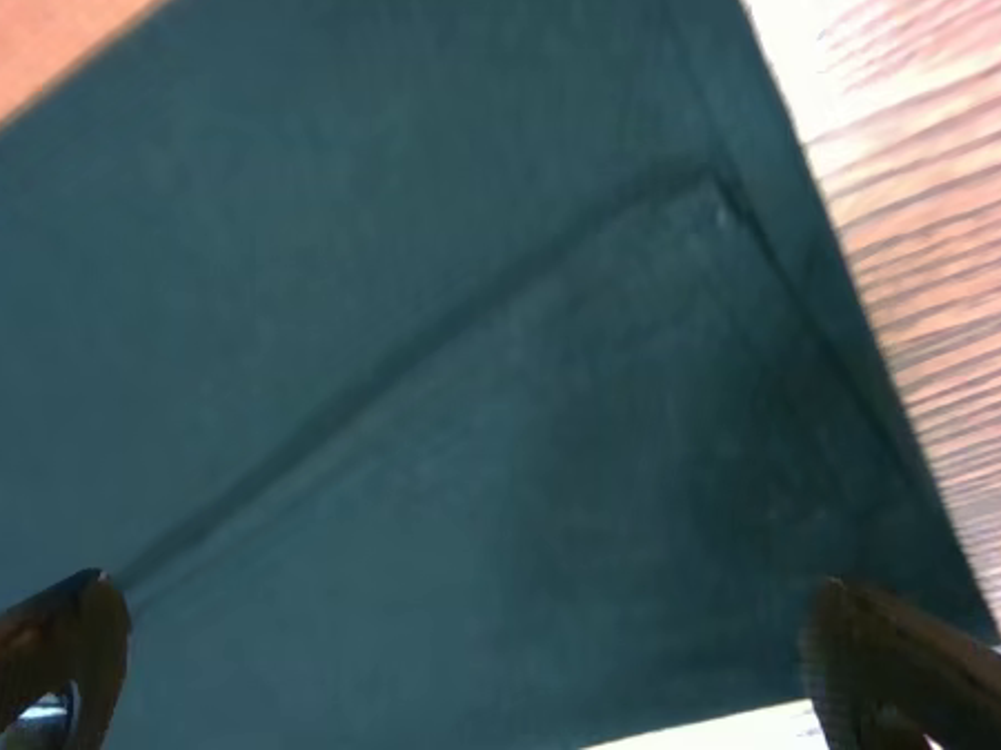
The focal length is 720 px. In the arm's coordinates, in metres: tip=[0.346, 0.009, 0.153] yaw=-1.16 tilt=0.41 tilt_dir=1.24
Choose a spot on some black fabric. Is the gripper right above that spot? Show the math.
Black fabric: pixel (352, 337)
Spot straight below the gripper: (610, 379)
Offset right in the image ≈ -0.097 m
Offset up in the image ≈ 0.010 m
Image right, in the arm's axes = (cos(yaw), sin(yaw)) = (cos(-1.16), sin(-1.16)) = (0.399, -0.917)
Image up, in the arm's axes = (-sin(yaw), cos(yaw)) = (0.917, 0.399)
Move = offset right · image right + offset up · image up = -0.097 · (0.399, -0.917) + 0.010 · (0.917, 0.399) = (-0.030, 0.093) m
New position = tip + move = (0.346, 0.009) + (-0.030, 0.093) = (0.316, 0.102) m
Distance to move = √((-0.030)² + 0.093²) = 0.098 m
Lined up (within 0.02 m)? 0.098 ≥ 0.02, so no
